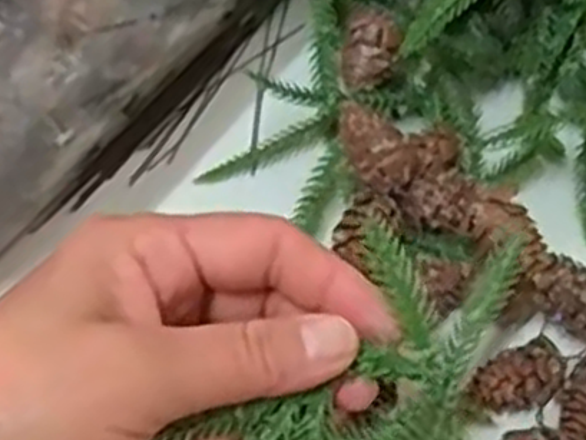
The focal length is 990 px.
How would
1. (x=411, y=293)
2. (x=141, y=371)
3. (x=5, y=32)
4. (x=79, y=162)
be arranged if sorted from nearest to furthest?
(x=141, y=371) < (x=411, y=293) < (x=5, y=32) < (x=79, y=162)

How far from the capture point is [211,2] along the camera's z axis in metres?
0.398

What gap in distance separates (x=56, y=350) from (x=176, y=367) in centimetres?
2.8

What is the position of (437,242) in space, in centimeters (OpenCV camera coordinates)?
(5.4, 0.9, 36.6)

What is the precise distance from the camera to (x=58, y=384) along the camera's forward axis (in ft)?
0.746

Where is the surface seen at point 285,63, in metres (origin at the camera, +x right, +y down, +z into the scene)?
(-0.003, -0.067, 0.423)

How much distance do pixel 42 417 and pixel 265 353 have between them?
5.5 cm

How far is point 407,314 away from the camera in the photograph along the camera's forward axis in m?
0.261

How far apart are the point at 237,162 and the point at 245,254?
12.9 cm

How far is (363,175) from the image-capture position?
346 mm

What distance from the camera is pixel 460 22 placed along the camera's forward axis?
0.418m

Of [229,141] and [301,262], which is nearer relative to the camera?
[301,262]

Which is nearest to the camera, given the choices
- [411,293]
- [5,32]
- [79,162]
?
[411,293]

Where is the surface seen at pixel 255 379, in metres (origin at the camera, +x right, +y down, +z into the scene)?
(-0.009, 0.039, 0.244)

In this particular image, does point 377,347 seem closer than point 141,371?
No

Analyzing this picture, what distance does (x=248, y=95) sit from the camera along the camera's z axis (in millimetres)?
412

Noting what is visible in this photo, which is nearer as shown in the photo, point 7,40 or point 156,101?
point 7,40

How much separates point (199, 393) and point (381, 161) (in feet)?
0.438

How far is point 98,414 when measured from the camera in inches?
9.02

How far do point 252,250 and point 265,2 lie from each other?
191 millimetres

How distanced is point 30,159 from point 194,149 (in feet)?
0.238

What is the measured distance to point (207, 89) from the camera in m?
0.413

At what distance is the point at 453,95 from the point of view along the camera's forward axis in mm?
393
